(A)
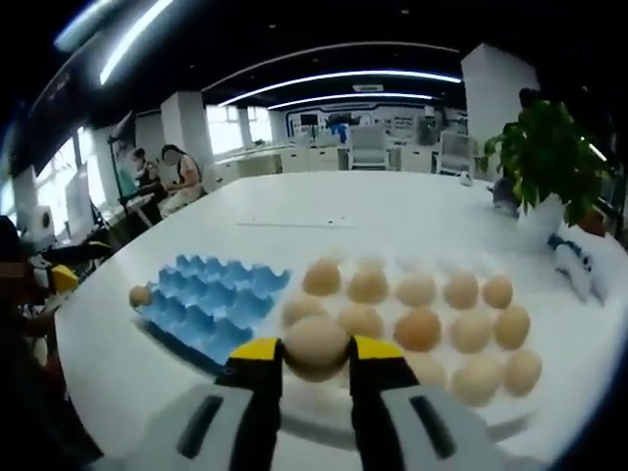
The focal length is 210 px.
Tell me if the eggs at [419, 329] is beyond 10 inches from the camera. No
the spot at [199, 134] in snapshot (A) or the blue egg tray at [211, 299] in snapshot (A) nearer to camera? The blue egg tray at [211, 299] in snapshot (A)
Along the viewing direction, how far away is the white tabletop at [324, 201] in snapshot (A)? 23 inches
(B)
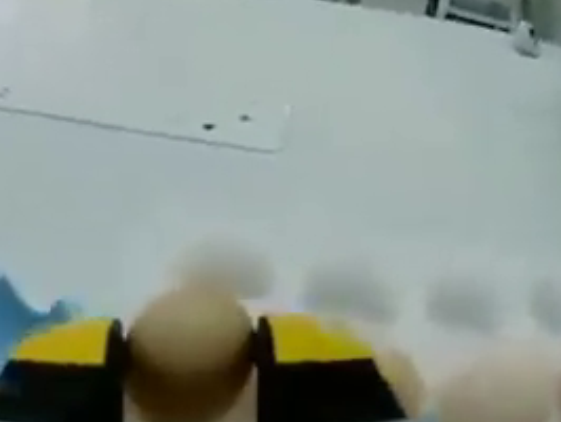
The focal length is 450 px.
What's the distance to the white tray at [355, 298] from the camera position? 9 inches
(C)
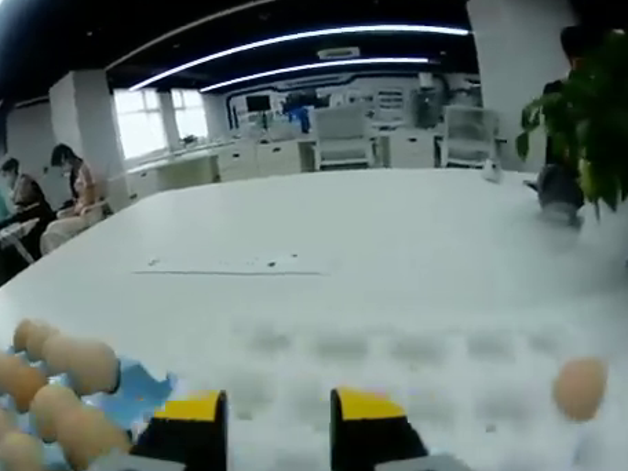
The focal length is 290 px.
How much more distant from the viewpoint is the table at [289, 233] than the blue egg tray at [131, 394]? 12 inches
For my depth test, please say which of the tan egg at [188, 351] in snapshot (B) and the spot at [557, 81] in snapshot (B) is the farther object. The spot at [557, 81] in snapshot (B)
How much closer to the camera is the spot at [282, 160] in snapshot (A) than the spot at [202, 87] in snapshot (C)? 123 inches
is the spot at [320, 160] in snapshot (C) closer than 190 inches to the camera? Yes
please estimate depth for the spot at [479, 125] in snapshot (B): 16 inches
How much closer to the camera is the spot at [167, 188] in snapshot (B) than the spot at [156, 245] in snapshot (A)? 7 inches
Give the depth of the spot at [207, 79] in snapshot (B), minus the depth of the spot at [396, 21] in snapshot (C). -127 inches
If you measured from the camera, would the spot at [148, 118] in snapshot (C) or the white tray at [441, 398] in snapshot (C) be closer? The white tray at [441, 398] in snapshot (C)
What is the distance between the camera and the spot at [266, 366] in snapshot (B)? 4 inches
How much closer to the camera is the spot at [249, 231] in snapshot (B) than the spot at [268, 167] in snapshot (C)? 88 inches
